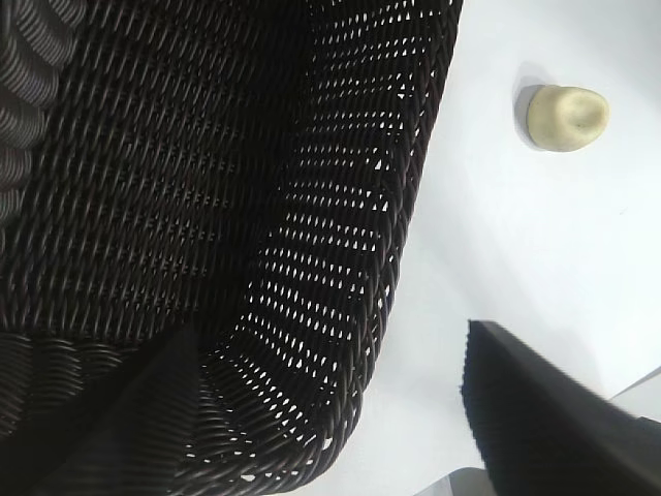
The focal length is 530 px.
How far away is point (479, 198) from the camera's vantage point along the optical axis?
422mm

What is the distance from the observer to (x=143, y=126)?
11.05 inches

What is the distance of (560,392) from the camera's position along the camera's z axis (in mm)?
92

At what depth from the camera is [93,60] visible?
0.881ft

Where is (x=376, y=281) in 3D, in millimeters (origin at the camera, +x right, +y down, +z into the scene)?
(19, 23, 256)

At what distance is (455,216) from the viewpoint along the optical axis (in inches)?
16.18

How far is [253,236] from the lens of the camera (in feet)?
1.042

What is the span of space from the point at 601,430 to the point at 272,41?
0.943 feet

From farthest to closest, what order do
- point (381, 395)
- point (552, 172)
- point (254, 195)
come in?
point (552, 172) > point (381, 395) > point (254, 195)

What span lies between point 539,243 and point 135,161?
0.338 m

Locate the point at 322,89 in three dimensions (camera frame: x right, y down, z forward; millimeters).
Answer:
(-9, -87, 322)

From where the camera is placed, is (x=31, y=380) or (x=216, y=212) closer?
(x=31, y=380)

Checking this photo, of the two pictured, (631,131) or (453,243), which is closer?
(453,243)

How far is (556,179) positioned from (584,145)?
0.038m

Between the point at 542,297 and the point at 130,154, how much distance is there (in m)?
0.361

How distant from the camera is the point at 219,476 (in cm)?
21.3

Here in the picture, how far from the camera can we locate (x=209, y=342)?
1.010ft

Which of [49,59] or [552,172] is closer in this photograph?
[49,59]

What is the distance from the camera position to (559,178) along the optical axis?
466 millimetres

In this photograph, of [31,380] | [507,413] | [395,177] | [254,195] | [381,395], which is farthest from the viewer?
[381,395]

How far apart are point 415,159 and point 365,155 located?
2.9cm

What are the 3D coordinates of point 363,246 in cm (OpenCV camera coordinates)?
(1.3, 0.6, 26.7)

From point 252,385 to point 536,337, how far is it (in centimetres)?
29.6
